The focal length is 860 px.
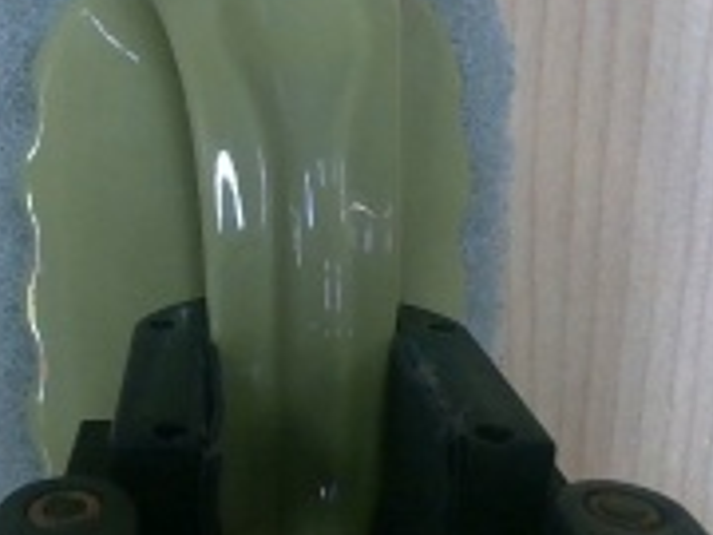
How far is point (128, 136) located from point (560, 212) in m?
0.11

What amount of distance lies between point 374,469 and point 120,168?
0.05 m

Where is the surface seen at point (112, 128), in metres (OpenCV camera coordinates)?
(-0.032, -0.018, 0.111)

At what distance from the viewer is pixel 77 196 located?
0.12 metres

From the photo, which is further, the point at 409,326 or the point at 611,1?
the point at 611,1

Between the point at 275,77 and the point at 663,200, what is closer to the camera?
the point at 275,77

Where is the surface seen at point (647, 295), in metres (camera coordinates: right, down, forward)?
(0.059, 0.006, 0.190)

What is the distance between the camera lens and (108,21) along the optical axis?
109 mm

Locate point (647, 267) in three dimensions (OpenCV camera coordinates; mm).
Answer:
(59, 1, 190)

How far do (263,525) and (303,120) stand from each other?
0.150ft

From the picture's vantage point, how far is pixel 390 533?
93 mm

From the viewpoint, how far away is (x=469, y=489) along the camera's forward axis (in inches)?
3.06

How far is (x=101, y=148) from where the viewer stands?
0.11 m

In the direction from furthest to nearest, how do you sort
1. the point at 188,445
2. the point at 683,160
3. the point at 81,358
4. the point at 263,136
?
the point at 683,160 > the point at 81,358 > the point at 263,136 > the point at 188,445

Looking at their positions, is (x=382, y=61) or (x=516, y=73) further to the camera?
(x=516, y=73)

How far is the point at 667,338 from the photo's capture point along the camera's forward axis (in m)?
0.19

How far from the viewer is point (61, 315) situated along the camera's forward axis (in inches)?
4.77

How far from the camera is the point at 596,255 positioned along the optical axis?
192 mm

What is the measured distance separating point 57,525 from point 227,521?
0.03 meters

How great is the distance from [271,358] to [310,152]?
23mm

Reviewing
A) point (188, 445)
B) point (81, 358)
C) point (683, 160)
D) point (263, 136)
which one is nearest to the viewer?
point (188, 445)

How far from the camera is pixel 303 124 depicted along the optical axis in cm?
9.8

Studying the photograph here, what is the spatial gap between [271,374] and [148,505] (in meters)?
0.03
